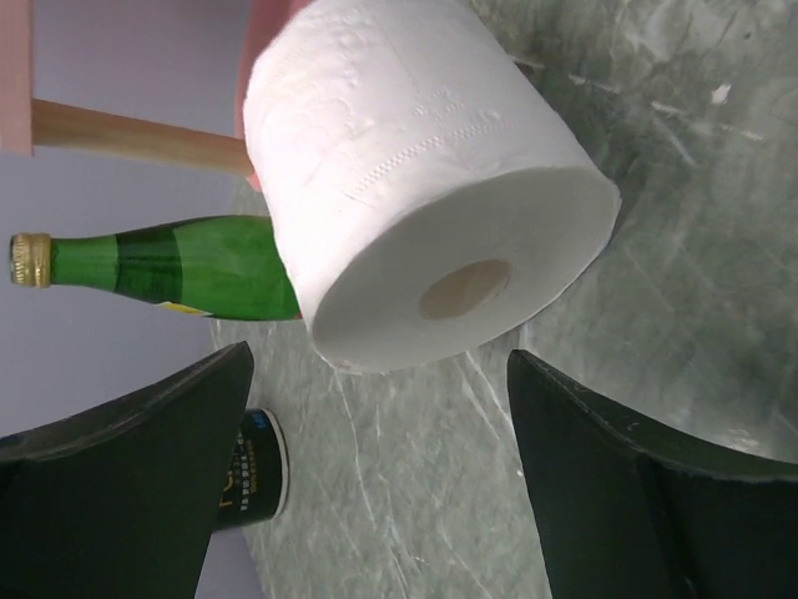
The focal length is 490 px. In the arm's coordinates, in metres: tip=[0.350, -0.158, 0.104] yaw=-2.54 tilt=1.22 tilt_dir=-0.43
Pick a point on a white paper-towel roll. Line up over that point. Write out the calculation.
White paper-towel roll: pixel (437, 200)
Going straight down, the gripper lands at: (562, 354)
Offset right in the image ≈ 0.032 m (measured parallel to the ground, though from here the point appears left of the landing spot)
Offset up in the image ≈ 0.042 m
Image right, in the arm's axes = (cos(yaw), sin(yaw)) = (cos(-2.54), sin(-2.54)) = (-0.824, -0.566)
Image up, in the arm's axes = (-sin(yaw), cos(yaw)) = (0.566, -0.824)
Move = offset right × image right + offset up × image up = 0.032 × (-0.824, -0.566) + 0.042 × (0.566, -0.824) = (-0.003, -0.053) m
Target = tip + move = (0.350, -0.158) + (-0.003, -0.053) = (0.347, -0.211) m
Distance to move = √((-0.003)² + (-0.053)²) = 0.053 m
Lined up before the move (within 0.02 m)? 0.053 ≥ 0.02, so no
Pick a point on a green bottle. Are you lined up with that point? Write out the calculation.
Green bottle: pixel (215, 267)
Going straight down, the gripper lands at: (562, 354)
Offset right in the image ≈ -0.164 m
Offset up in the image ≈ 0.044 m
Image right, in the arm's axes = (cos(yaw), sin(yaw)) = (cos(-2.54), sin(-2.54)) = (-0.824, -0.566)
Image up, in the arm's axes = (-sin(yaw), cos(yaw)) = (0.566, -0.824)
Move = offset right × image right + offset up × image up = -0.164 × (-0.824, -0.566) + 0.044 × (0.566, -0.824) = (0.160, 0.057) m
Target = tip + move = (0.350, -0.158) + (0.160, 0.057) = (0.510, -0.101) m
Distance to move = √(0.160² + 0.057²) = 0.170 m
Lined up (within 0.02 m)? 0.170 ≥ 0.02, so no
